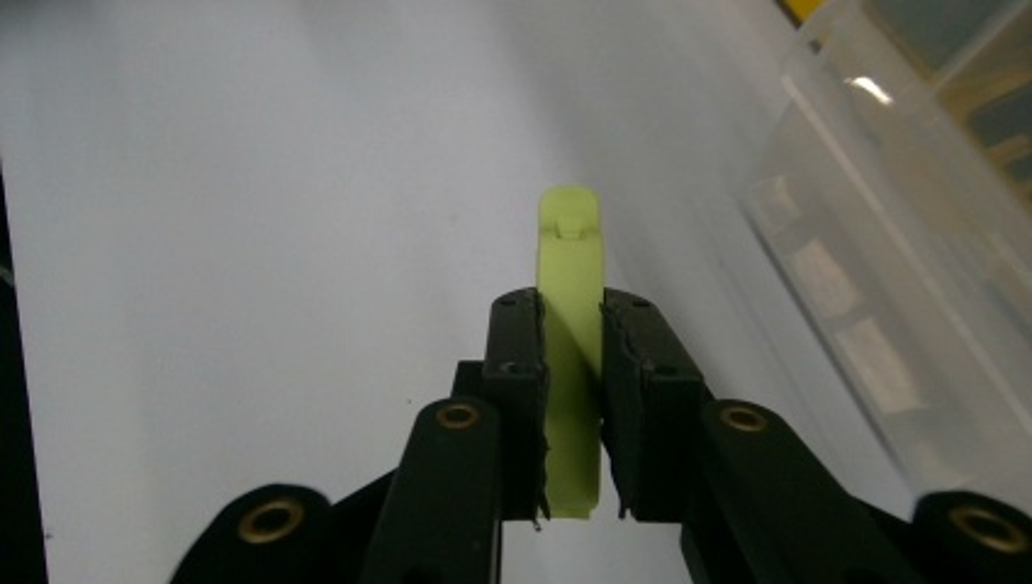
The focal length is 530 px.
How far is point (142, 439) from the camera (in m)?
0.19
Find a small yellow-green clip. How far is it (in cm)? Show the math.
Pixel: (570, 259)
Endpoints: (570, 188), (570, 517)
Apparent size = 517 − 188 = 329 px
True size ≈ 5.5 cm
Distance = focal length × true size / apparent size = 530 × 5.5 / 329 = 8.9 cm
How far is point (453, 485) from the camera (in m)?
0.06
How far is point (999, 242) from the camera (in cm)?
9.2
